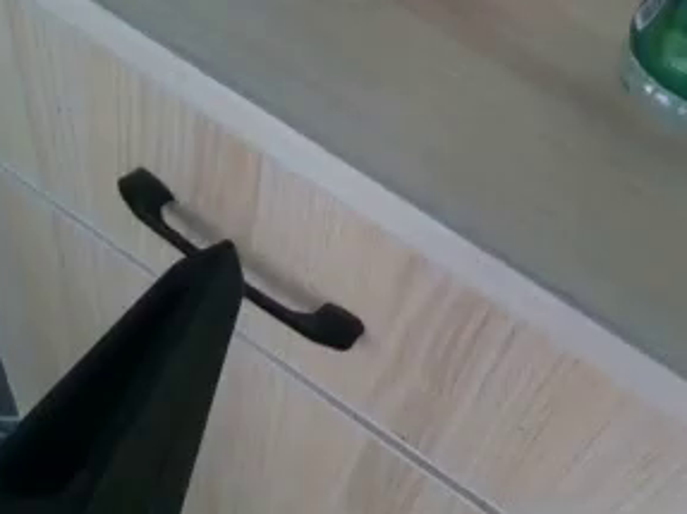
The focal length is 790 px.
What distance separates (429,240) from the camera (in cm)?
30.1

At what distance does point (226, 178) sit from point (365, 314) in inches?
3.19

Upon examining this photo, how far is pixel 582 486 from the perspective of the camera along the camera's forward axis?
340mm

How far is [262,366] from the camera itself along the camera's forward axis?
0.45 metres

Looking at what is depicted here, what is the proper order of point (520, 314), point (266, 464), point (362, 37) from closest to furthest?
1. point (520, 314)
2. point (362, 37)
3. point (266, 464)

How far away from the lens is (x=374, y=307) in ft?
1.12

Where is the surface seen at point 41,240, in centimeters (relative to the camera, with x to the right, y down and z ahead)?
(-17.8, -0.9, 51.8)

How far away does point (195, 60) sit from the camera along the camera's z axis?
0.33 metres

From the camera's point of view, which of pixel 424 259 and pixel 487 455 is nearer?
pixel 424 259

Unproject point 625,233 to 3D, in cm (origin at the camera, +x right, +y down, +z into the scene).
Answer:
(11.3, -1.0, 30.5)

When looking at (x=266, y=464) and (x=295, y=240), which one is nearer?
(x=295, y=240)

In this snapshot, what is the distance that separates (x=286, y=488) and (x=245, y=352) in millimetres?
161

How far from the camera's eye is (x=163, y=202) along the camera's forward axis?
1.267ft

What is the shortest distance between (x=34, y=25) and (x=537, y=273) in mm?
233

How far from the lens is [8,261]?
0.58m

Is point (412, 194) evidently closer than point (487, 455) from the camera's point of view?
Yes

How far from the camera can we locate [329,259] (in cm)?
33.9

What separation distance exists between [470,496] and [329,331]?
129 millimetres

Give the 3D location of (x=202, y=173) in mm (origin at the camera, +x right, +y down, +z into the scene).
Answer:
(-58, -35, 354)

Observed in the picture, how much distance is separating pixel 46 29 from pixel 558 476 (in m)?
0.29

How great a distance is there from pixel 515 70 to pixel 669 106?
7.1 centimetres

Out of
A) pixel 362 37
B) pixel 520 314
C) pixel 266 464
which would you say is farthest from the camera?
pixel 266 464

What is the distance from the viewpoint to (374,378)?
0.38m
